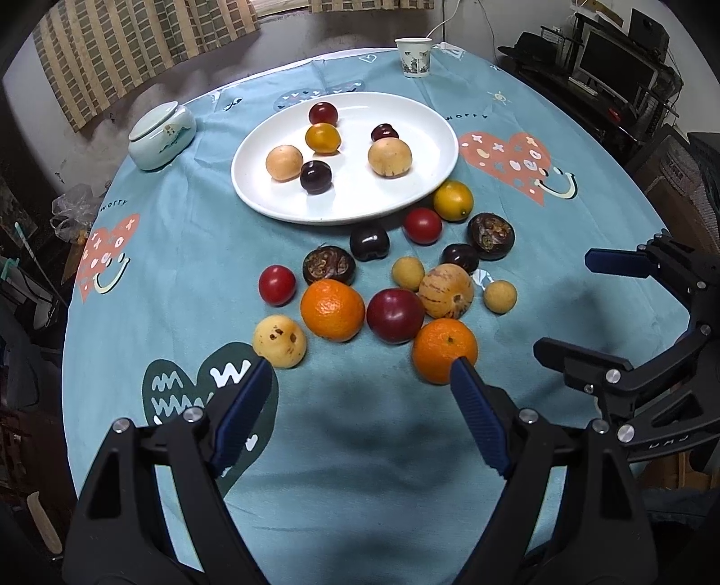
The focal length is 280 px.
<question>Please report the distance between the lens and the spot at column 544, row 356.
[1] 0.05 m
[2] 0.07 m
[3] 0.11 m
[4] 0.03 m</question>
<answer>3</answer>
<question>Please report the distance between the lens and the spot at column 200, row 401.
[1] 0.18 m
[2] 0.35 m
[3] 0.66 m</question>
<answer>1</answer>
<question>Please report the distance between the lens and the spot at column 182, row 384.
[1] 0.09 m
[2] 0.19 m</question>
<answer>2</answer>
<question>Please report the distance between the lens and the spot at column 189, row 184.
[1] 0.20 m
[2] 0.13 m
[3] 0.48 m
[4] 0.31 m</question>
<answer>4</answer>
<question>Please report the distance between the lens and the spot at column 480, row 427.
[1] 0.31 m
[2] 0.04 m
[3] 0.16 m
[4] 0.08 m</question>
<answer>4</answer>
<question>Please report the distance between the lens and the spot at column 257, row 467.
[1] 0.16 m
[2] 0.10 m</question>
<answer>1</answer>
